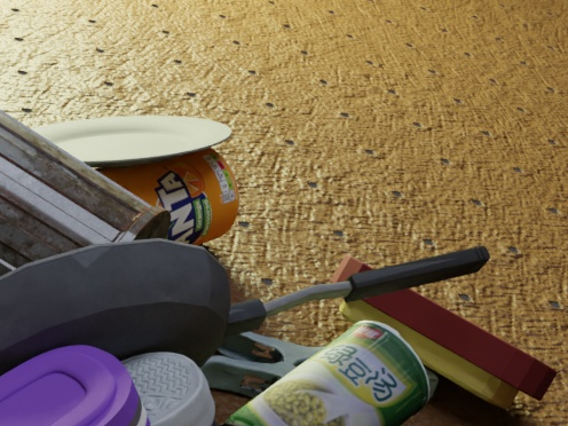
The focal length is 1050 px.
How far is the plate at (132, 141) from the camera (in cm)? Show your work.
Edge pixels: (51, 142), (229, 127)
Real span across the line of sight ~ 13.7 cm
Span in the image = sqrt((229 - 51)**2 + (142 - 127)**2) = 179 px
Distance = focal length * real span / span in the image = 1050 * 13.7 / 179 = 80.4 cm
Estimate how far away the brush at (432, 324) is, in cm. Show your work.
Edge pixels: (335, 277), (544, 394)
Real span across the line of sight ~ 17.4 cm
Span in the image = sqrt((544 - 335)**2 + (394 - 277)**2) = 240 px
Distance = focal length * real span / span in the image = 1050 * 17.4 / 240 = 76.1 cm
